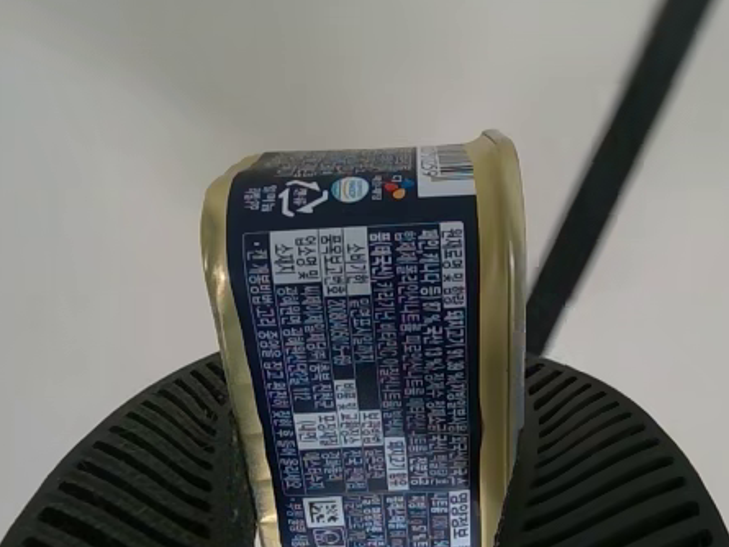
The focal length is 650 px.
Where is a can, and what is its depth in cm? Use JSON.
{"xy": [366, 269], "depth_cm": 9.1}
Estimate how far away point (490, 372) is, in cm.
9.8
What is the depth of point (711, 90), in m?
0.249
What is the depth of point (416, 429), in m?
0.102
